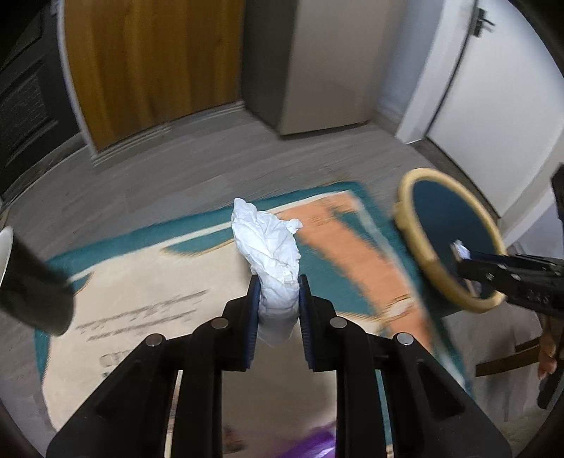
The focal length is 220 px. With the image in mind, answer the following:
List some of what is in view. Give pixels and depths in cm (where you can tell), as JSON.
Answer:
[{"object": "grey cabinet", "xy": [317, 62], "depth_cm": 53.3}, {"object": "bin", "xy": [415, 233], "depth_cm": 22.5}, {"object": "wooden door", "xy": [148, 62]}, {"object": "crumpled white tissue", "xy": [271, 247]}]

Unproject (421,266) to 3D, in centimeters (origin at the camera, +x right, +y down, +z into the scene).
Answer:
(16.9, 4.2, 21.6)

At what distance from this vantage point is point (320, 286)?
215 mm

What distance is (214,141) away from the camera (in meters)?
0.721

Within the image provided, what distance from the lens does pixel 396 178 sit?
73.0 cm

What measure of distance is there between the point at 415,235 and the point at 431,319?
0.105 meters

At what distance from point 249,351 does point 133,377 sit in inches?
1.63

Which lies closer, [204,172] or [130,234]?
[130,234]

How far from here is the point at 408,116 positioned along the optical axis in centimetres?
82.5

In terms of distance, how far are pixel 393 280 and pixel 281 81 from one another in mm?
655

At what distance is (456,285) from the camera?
0.188 metres

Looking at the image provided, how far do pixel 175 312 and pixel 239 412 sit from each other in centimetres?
11.3

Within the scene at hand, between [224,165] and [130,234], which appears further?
[224,165]

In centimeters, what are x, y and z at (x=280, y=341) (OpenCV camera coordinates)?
(0.1, 7.2, 12.8)

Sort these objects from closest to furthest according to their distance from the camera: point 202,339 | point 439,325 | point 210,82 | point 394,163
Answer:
point 202,339 < point 439,325 < point 210,82 < point 394,163

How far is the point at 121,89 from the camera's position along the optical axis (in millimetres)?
438

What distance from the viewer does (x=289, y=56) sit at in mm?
490

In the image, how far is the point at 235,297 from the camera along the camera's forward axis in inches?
7.91
